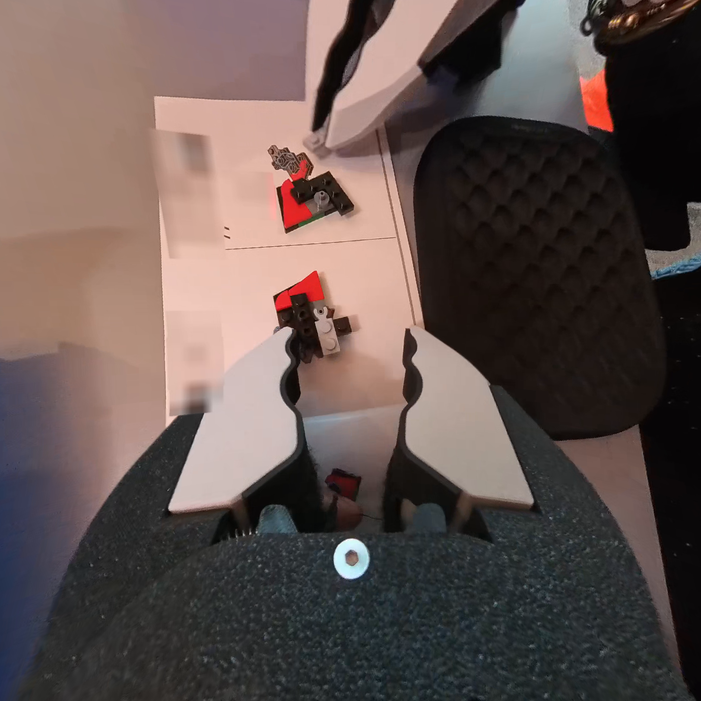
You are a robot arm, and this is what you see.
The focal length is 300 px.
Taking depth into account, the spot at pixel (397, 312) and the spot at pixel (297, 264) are 5.8 cm apart.
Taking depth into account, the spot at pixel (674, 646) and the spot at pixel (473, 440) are 18.3 cm apart.
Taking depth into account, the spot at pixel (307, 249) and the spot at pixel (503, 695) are 16.0 cm apart.
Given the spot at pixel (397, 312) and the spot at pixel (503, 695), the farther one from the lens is the spot at pixel (397, 312).
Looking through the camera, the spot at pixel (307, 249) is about 15.9 cm away.
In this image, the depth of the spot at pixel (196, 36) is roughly 17.8 cm.
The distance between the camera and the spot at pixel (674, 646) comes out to 14.1 cm.
